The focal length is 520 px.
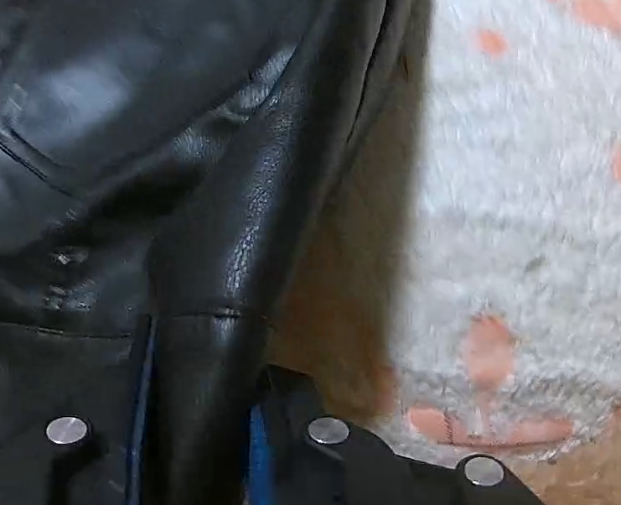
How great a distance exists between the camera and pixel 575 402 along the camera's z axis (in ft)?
0.411

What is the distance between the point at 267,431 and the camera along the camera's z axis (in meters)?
0.084

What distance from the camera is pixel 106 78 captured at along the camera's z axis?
0.186 meters

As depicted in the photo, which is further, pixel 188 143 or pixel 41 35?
pixel 41 35

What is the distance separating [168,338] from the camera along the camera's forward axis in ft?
0.331

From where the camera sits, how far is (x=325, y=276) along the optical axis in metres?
0.158

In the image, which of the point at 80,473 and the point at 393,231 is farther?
the point at 393,231

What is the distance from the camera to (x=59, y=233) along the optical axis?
152 millimetres

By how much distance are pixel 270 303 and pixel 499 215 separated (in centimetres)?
8.0

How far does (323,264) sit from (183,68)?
0.295 ft

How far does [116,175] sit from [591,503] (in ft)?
0.577

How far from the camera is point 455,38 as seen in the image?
186 millimetres

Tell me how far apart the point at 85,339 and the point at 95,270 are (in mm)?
22

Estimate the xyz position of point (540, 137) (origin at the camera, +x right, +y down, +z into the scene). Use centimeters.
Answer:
(7.9, -3.5, 15.8)

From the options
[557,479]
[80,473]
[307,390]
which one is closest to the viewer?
[80,473]

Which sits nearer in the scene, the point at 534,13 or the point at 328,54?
the point at 328,54

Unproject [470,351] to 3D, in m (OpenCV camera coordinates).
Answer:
(0.045, 0.028, 0.138)

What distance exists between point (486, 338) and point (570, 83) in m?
0.100

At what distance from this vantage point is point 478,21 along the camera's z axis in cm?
18.8

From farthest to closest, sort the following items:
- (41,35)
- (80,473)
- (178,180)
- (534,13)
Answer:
1. (41,35)
2. (534,13)
3. (178,180)
4. (80,473)

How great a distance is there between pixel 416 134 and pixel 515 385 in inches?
3.43

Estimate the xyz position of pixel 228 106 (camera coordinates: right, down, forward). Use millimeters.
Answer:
(-26, -47, 161)

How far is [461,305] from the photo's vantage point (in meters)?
0.143
